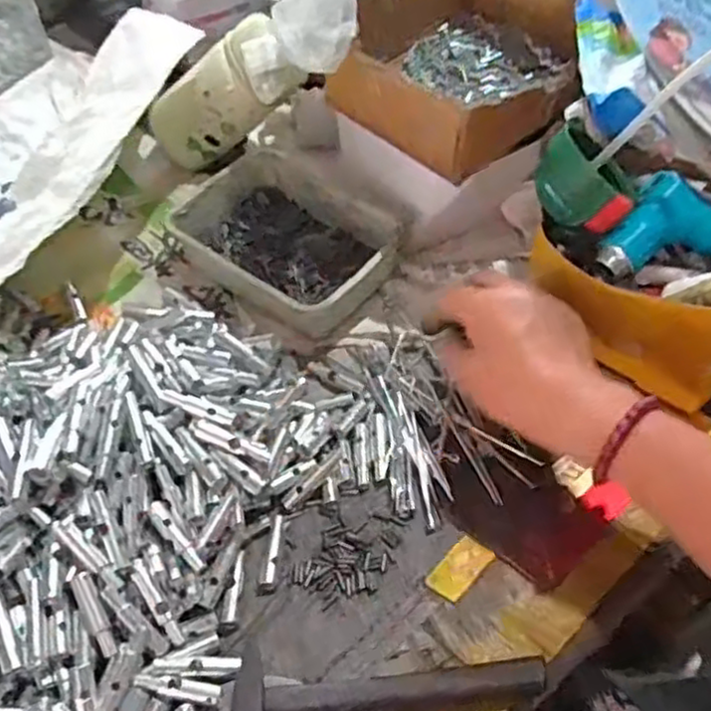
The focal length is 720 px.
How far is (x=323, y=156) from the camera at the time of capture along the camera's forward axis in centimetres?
72.8

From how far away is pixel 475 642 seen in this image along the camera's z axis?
404 millimetres

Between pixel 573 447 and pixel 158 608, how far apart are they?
26.2 centimetres

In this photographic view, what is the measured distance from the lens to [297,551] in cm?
45.9

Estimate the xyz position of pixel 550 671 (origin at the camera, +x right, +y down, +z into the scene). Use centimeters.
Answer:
(11.3, 18.3, 38.7)

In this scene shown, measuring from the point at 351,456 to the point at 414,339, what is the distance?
122 millimetres

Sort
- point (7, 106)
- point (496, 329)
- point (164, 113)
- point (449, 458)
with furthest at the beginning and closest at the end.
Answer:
point (7, 106) → point (164, 113) → point (449, 458) → point (496, 329)

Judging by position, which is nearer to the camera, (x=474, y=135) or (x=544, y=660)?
(x=544, y=660)

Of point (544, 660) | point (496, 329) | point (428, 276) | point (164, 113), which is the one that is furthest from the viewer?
point (164, 113)

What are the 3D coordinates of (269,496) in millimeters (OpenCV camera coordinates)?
(-57, 97, 480)

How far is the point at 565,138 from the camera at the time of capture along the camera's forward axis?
48.4 cm

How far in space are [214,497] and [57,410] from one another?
0.116 m

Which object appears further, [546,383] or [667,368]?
[667,368]

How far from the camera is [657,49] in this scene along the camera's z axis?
21.96 inches

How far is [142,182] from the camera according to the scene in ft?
2.383

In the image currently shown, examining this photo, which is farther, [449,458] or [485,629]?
[449,458]

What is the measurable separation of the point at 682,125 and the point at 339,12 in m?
0.252

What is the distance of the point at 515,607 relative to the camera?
1.372 feet

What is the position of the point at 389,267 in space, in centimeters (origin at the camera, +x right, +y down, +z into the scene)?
(3.0, -6.8, 61.7)

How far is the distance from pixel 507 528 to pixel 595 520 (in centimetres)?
5.7

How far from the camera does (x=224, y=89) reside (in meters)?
0.670

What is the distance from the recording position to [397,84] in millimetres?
546

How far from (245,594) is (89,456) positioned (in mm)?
131
